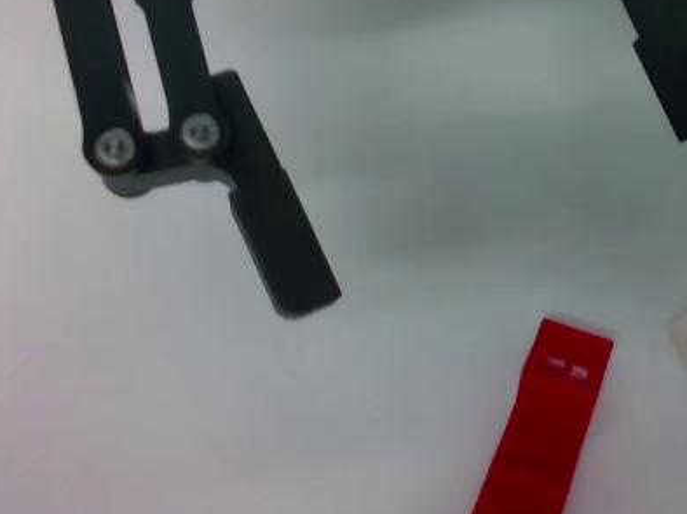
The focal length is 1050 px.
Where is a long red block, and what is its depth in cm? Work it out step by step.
Location: (543, 439)
Edge pixels: (500, 436), (577, 459)
Size in pixels = √((577 − 500)² + (459 − 436)²) = 80 px
Physical size ≈ 1.5 cm
Distance from the camera = focal length × physical size ÷ size in pixels = 1050 × 1.5 ÷ 80 = 19.7 cm
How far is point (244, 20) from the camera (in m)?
0.27
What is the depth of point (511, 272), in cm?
23.2
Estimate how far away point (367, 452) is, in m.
0.21
